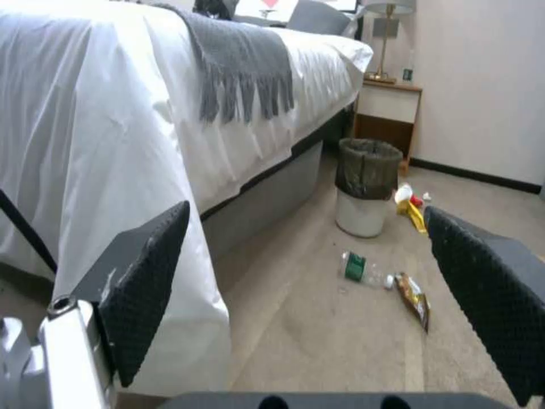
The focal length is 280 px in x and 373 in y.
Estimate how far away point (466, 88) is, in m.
1.772
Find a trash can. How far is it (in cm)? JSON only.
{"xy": [366, 179], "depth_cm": 101.7}
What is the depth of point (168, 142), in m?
0.407
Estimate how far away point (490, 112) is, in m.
1.754
